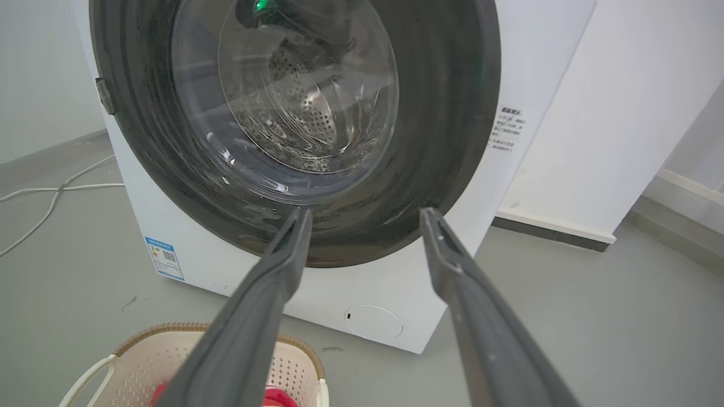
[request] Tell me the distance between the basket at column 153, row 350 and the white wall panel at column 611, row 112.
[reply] Around 1.207 m
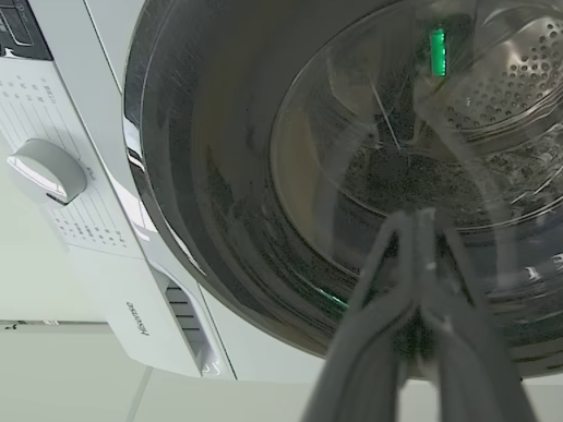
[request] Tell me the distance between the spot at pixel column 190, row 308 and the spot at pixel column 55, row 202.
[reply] Around 0.158 m
